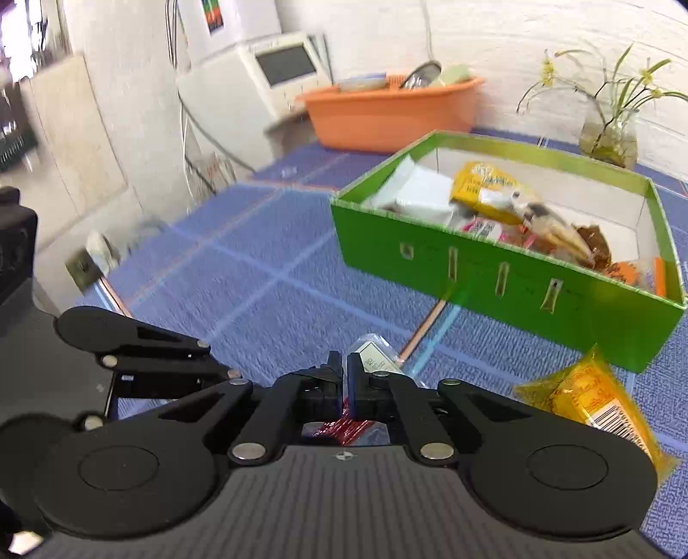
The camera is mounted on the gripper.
Between the orange tub seen at column 387, row 116 and the yellow snack bag seen at column 598, row 413, the one closer to the camera is the yellow snack bag.
The z-distance from the camera to the white appliance seen at column 275, row 73 is 63 centimetres.
The point at column 539, row 517 is at a depth of 3 centimetres.
Taking depth into account, the yellow snack bag seen at column 598, row 413 and the orange tub seen at column 387, row 116 are 47 centimetres apart.
Of the point at column 426, row 520 and the point at column 366, row 263, the lower depth value goes to the point at column 426, row 520.
The point at column 290, row 334 sits 25 centimetres from the camera.
The depth of the point at column 459, row 90 is 42 centimetres.
